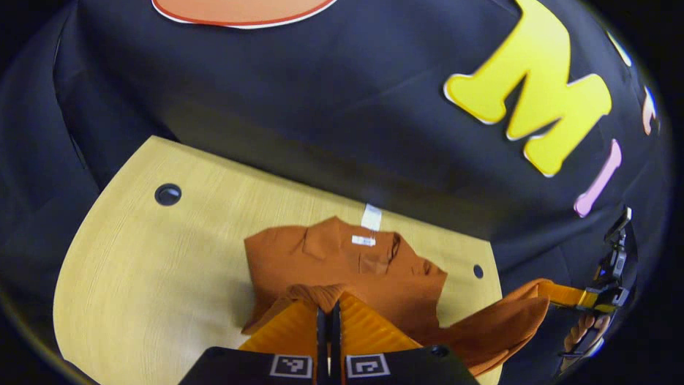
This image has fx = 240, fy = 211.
Measured from the camera, the point at (322, 40) is 20.8 cm away.
The table at (157, 280) sits 26.0 cm from the camera.
Of the point at (375, 293) and the point at (197, 298), the camera is closer to the point at (197, 298).
The z-distance from the camera to the garment at (351, 266) is 44.3 cm.
The direct distance between the table at (157, 280) and the garment at (351, 266) works out to 36.1 cm.
Between the point at (173, 231) and the point at (233, 211), the one that lies farther from the camera is the point at (233, 211).
Looking through the camera, the point at (187, 218) is about 35.7 cm away.
The camera sees the point at (338, 25) at a depth of 18.8 cm.
